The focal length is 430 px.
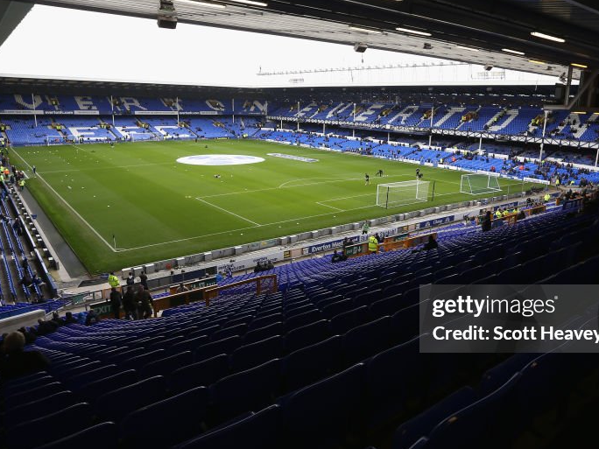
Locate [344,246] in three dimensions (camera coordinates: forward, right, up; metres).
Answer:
(22.20, 2.37, -1.13)

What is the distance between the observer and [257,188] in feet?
128

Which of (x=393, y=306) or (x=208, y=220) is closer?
(x=393, y=306)

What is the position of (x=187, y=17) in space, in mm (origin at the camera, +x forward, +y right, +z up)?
(15342, -3844, 7196)

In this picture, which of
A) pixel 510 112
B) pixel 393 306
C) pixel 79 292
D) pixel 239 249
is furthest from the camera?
pixel 510 112

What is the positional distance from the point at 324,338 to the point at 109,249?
22.0 meters

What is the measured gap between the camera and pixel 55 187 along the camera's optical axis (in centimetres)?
3772

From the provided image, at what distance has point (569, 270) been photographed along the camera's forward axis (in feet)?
18.5

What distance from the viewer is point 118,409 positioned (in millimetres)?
3927

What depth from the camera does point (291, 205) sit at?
33.9 meters

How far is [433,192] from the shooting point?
124 ft

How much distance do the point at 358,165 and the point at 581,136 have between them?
1055 inches

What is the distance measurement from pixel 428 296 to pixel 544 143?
178ft

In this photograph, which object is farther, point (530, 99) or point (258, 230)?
point (530, 99)

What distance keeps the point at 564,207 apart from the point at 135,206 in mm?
28052

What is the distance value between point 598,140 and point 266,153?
136 ft

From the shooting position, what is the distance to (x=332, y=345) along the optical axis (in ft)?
14.6

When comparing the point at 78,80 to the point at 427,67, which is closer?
the point at 427,67

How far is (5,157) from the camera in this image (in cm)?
4772

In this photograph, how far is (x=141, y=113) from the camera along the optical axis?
82.0m

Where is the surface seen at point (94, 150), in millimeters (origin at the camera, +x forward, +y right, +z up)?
(60193, -27289, 9979)

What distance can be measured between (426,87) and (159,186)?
108 feet

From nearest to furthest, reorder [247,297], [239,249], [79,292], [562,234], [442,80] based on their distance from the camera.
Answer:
[562,234]
[247,297]
[79,292]
[239,249]
[442,80]
